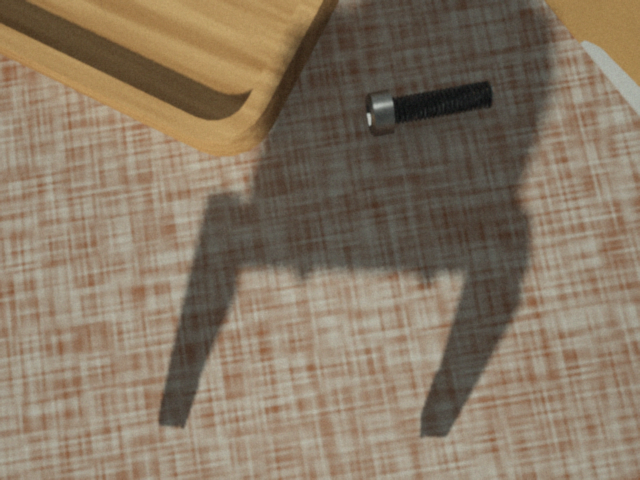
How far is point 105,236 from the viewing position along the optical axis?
0.458ft

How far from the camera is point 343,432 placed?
131 mm

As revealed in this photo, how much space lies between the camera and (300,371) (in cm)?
13.3

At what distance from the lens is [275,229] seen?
138mm

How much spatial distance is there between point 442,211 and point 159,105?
8.5 centimetres

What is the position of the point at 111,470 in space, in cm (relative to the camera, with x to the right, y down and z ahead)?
(-5.8, 6.4, 13.1)

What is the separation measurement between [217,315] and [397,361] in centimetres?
5.3

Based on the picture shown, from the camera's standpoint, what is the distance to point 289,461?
0.428 ft

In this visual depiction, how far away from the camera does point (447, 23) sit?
145 mm

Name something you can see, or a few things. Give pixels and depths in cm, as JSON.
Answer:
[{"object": "bolt", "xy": [424, 105], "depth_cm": 13.2}]

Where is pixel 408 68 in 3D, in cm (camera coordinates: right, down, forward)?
(2.7, -5.2, 14.3)

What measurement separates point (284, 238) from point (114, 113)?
65mm

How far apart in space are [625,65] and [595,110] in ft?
0.054

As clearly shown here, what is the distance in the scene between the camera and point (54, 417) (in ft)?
0.438

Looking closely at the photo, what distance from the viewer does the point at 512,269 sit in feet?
0.443
